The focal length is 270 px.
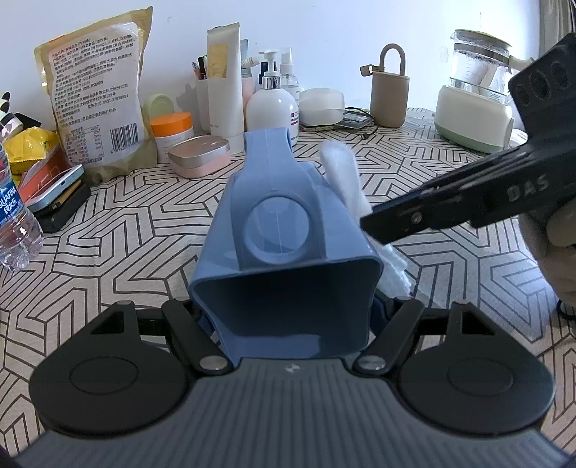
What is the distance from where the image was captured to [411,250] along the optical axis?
203mm

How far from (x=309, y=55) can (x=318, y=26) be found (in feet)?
0.24

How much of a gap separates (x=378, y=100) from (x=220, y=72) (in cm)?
31.8

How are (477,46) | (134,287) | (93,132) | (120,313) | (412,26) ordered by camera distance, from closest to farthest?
(120,313) < (134,287) < (93,132) < (477,46) < (412,26)

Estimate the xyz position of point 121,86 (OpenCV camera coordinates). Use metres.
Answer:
(-0.213, -0.172, 0.257)

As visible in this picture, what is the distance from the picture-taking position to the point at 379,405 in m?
0.04

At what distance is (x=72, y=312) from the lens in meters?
0.14

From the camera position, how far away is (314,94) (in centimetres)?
42.0

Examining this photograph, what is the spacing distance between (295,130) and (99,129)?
27.2cm

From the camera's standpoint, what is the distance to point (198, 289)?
81mm

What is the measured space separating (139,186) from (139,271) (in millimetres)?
156

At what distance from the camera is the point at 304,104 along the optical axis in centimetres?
42.6

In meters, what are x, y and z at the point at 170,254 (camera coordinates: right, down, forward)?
(-0.095, 0.024, 0.197)

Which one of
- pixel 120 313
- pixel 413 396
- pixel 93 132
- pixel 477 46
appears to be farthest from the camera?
pixel 477 46

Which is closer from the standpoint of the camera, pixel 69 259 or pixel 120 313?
pixel 120 313

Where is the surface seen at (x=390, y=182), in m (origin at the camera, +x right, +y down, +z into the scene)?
(0.116, -0.048, 0.296)

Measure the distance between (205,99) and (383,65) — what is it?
360 millimetres

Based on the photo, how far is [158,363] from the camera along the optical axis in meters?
0.06

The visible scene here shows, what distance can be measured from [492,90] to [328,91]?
1.022 ft

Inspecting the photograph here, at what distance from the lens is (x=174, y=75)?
391 mm

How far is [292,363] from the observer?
0.197ft

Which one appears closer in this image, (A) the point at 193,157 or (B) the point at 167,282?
(B) the point at 167,282

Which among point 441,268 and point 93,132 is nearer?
point 441,268
